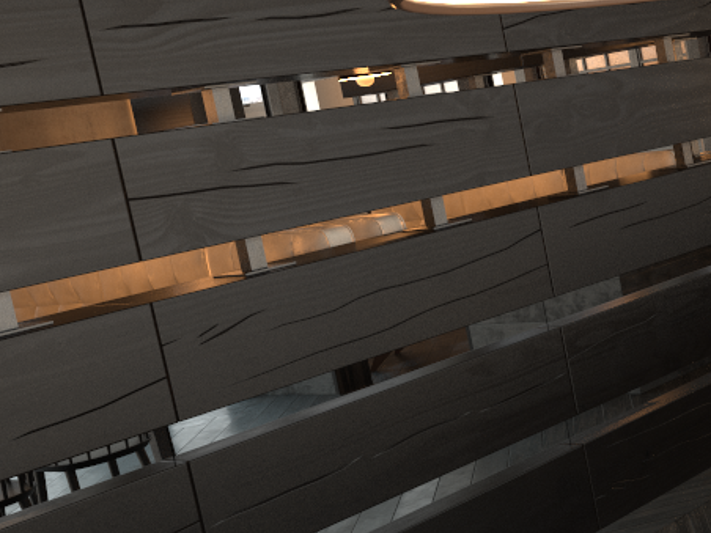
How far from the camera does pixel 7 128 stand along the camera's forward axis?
6339mm

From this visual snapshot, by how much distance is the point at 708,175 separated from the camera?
4.70m

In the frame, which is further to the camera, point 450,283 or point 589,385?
point 589,385

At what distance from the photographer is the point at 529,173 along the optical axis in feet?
13.8

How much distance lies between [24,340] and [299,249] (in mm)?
1040

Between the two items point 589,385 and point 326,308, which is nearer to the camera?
point 326,308

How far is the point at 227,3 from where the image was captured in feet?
11.9

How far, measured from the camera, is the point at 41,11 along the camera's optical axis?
338 cm

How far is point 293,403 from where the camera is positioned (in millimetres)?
3756

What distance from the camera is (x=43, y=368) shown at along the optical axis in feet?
11.0

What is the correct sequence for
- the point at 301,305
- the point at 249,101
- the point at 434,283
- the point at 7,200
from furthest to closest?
the point at 249,101
the point at 434,283
the point at 301,305
the point at 7,200

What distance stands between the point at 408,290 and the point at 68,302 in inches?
68.5

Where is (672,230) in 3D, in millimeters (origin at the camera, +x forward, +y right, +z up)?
(4572, 1029, 119)

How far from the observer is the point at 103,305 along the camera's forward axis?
12.0 ft

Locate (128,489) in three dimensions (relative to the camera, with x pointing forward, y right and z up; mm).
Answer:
(3445, -462, -501)

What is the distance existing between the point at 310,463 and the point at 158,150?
2.84 feet

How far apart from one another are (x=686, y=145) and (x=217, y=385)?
2.03m

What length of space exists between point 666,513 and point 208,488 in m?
1.70

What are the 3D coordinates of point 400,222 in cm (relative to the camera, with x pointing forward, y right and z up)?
(429, 13, 13)

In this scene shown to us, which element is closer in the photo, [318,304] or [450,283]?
[318,304]

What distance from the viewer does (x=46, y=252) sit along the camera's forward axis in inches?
132

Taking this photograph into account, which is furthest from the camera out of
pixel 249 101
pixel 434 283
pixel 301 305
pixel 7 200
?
pixel 249 101

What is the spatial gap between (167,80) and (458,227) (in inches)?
35.5
